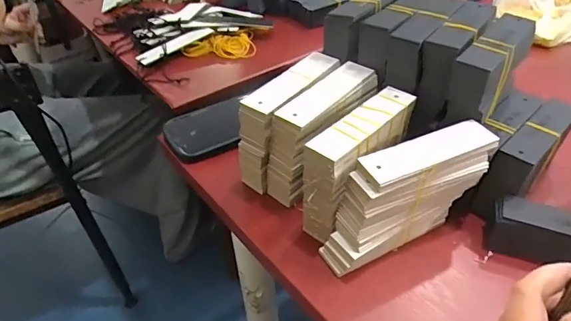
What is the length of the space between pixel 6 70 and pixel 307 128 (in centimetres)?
61.5

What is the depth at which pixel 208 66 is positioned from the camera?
682 mm

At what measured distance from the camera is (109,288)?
1.233 m

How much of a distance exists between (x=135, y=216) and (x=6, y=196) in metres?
0.465

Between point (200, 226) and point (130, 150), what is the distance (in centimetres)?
34.3

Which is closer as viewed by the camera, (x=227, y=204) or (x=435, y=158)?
(x=435, y=158)

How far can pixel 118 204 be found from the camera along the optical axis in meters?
1.312

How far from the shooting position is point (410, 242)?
0.411 meters

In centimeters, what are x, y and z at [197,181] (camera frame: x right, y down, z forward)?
(-9.7, 2.3, 47.5)

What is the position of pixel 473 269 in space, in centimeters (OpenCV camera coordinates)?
(17.0, 9.8, 38.9)

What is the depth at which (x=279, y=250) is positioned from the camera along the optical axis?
0.405 m

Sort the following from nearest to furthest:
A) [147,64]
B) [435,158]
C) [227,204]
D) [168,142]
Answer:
[435,158], [227,204], [168,142], [147,64]

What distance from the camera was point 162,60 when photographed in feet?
2.219

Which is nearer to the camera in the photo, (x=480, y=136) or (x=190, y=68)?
(x=480, y=136)

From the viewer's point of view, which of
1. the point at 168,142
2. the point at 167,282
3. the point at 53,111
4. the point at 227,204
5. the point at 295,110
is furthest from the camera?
the point at 167,282

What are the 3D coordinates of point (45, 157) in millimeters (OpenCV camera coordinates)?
(-470, -6, 842)

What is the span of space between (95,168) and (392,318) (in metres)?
0.806

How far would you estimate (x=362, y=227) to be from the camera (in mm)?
350

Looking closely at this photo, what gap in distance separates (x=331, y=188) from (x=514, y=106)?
0.244 metres

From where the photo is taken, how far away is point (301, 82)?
16.97 inches

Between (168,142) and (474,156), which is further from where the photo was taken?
(168,142)

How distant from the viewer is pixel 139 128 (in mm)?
1039

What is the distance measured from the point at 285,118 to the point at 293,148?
3.1 cm
